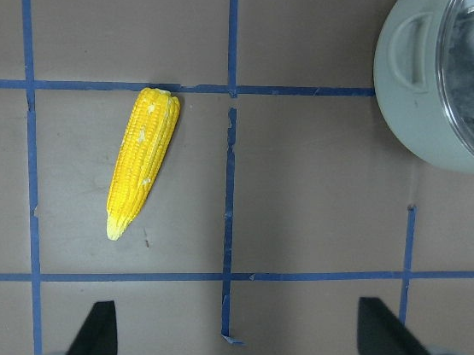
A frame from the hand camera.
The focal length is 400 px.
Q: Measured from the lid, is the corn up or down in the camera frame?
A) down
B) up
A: A
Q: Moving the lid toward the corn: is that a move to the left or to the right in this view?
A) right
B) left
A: B
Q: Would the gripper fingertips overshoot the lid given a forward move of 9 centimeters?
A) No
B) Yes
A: A
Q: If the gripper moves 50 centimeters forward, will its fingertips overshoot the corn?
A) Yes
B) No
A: A
